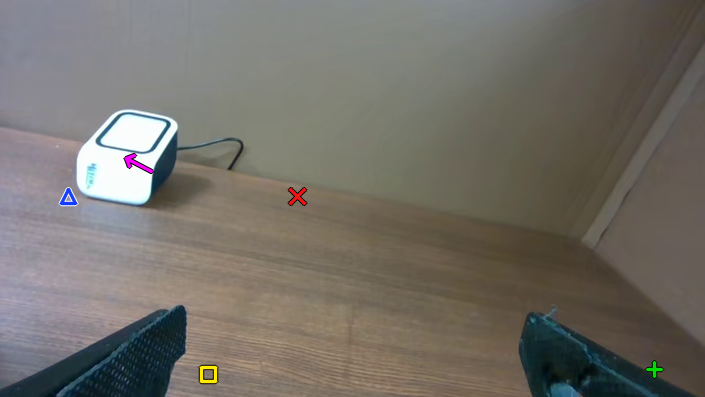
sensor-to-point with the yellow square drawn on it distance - 276mm.
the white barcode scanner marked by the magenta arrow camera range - 441mm.
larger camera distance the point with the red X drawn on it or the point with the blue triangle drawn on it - The point with the red X drawn on it.
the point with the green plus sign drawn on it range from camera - 405mm.
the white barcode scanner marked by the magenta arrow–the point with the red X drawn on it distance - 247mm.
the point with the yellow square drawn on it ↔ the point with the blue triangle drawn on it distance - 325mm.
